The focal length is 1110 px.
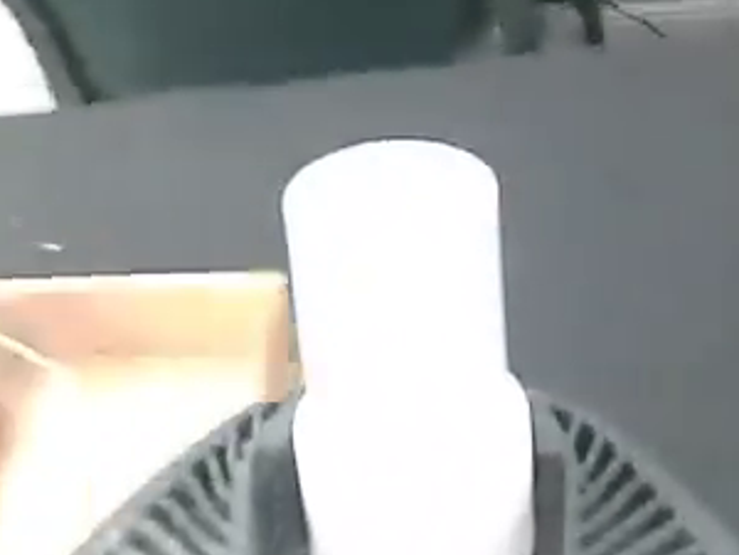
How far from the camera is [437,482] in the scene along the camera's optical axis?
4.56 inches

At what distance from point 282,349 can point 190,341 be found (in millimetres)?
48

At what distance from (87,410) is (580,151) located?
0.236 meters

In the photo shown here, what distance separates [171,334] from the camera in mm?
475

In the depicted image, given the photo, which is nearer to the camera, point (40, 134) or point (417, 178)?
point (417, 178)

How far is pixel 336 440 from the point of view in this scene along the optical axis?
0.118m

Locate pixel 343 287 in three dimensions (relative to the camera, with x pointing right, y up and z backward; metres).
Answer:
(-0.003, -0.001, -0.112)

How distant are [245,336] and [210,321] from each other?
0.015m

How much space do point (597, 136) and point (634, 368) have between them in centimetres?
11.3

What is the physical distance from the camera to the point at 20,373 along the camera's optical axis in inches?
19.76

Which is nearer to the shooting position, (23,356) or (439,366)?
(439,366)

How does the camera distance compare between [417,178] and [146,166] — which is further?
[146,166]

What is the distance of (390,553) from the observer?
120mm

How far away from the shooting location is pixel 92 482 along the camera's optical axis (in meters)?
0.469

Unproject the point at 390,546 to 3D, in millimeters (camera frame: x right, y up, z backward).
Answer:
(2, -28, -119)

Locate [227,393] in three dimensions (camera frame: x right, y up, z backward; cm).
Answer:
(-5.8, -4.7, -46.9)

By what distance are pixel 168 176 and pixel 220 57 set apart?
10.62 inches

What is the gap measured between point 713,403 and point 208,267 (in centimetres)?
23.3

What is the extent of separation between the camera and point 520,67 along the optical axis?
50.6 centimetres

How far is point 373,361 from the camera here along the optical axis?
11.3cm

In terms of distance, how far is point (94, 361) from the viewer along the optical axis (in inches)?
19.64

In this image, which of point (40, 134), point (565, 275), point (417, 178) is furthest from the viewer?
point (40, 134)

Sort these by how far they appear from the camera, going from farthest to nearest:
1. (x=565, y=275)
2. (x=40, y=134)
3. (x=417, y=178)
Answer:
(x=40, y=134) → (x=565, y=275) → (x=417, y=178)
